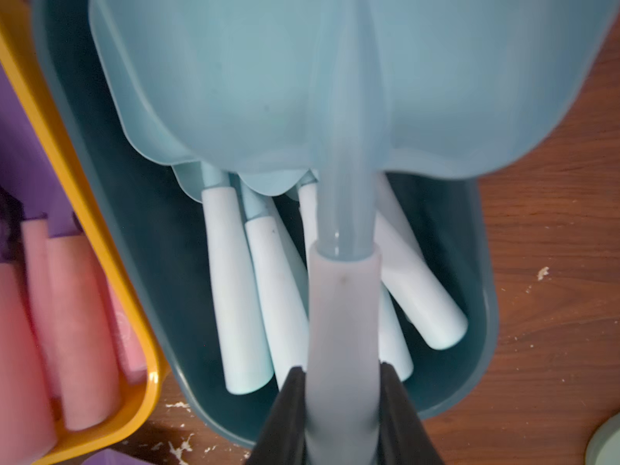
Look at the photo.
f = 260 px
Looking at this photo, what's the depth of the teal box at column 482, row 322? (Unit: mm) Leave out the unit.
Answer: 124
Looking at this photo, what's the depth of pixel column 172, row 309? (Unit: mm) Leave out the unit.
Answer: 149
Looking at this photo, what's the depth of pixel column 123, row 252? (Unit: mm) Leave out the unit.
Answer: 137
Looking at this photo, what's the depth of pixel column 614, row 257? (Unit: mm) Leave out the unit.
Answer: 178
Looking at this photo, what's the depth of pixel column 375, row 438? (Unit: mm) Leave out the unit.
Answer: 65
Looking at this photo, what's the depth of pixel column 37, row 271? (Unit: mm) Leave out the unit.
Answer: 171
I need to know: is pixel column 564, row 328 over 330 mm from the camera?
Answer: No.
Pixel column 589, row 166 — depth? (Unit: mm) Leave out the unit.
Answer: 170
